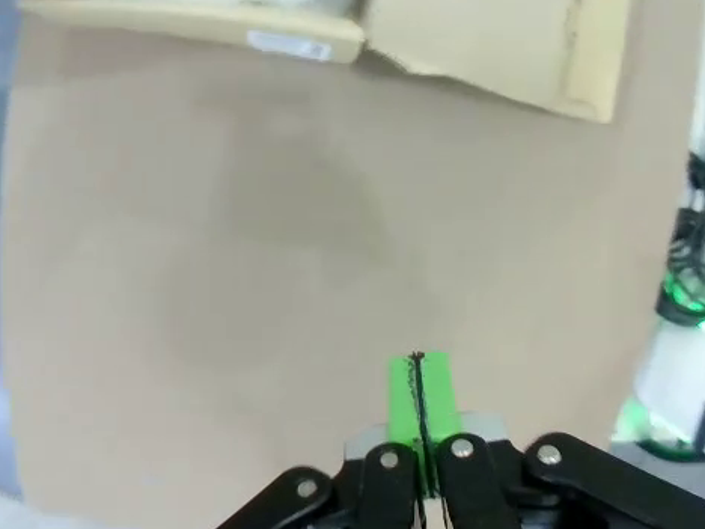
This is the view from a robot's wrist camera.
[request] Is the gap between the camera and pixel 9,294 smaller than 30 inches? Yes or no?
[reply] yes
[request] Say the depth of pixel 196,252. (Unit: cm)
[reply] about 41.3 centimeters
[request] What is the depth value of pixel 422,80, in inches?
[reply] about 15.5 inches
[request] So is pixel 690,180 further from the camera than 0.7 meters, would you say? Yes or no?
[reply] no
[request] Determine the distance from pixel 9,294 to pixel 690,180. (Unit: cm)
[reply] about 69.7 centimeters
